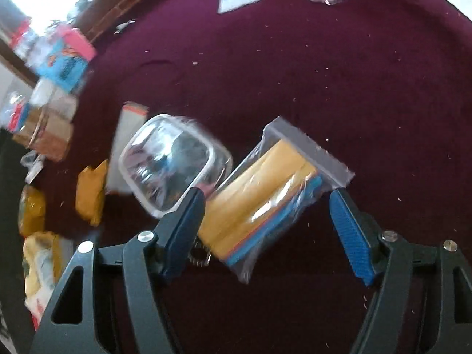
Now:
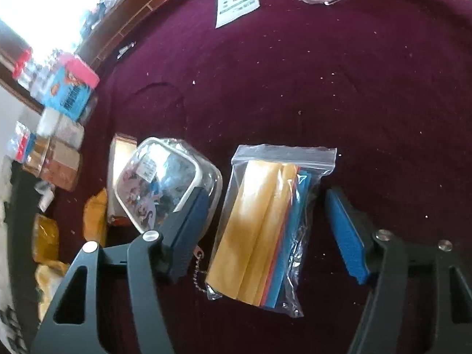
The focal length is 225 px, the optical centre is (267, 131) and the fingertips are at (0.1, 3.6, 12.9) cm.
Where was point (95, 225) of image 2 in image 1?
[92, 195]
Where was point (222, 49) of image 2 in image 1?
[225, 34]
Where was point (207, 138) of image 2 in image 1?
[207, 115]
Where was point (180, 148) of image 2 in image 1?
[193, 128]
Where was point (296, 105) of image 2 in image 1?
[291, 93]
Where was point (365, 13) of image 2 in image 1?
[363, 16]
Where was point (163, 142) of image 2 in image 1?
[174, 120]
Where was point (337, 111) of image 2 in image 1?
[328, 101]
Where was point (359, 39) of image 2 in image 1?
[354, 40]
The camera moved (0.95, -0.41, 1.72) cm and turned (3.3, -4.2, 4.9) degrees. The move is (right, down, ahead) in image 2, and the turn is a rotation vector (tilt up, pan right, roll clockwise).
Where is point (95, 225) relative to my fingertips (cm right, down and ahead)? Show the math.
Same point in image 1: (92, 195)
Lens distortion: too large to triangulate
Depth ≈ 15.6 cm
Right of the camera ≈ -16.7 cm
Down from the camera ≈ 9.1 cm
Offset = (right, down, depth) − fingertips = (-16.7, 9.1, 15.6) − (0.1, 3.6, 12.9) = (-16.8, 5.5, 2.7) cm
Between the fingers? no
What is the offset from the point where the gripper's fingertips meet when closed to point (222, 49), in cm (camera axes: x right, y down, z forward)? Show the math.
Same point in image 1: (225, 34)
Lens distortion: too large to triangulate
Depth ≈ 23.8 cm
Right of the camera ≈ -5.0 cm
Down from the camera ≈ -9.3 cm
Offset = (right, down, depth) − fingertips = (-5.0, -9.3, 23.8) − (0.1, 3.6, 12.9) = (-5.1, -12.9, 10.9) cm
Between the fingers? no
